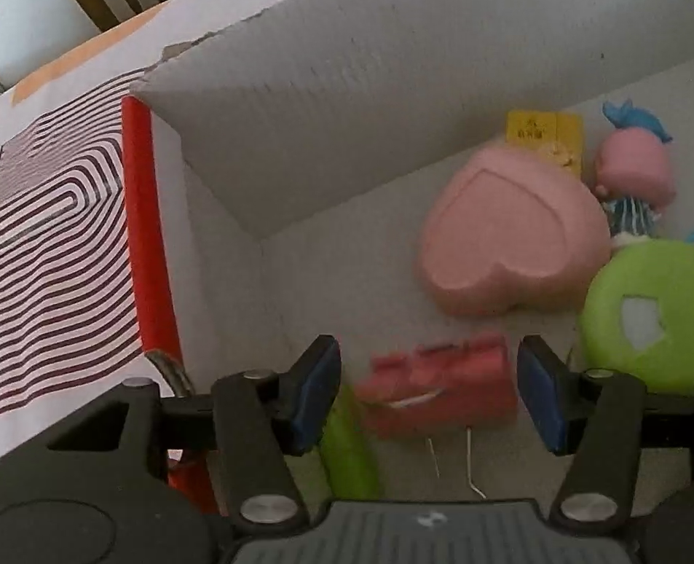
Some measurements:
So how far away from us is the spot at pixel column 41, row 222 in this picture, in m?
0.299 m.
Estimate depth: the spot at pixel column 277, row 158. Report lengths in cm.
21.0 cm.
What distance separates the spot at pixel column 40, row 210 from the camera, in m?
0.300 m.
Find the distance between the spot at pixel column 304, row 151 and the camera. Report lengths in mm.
212 mm.
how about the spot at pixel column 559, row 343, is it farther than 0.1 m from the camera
Yes.
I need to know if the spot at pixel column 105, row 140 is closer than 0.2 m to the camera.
No.
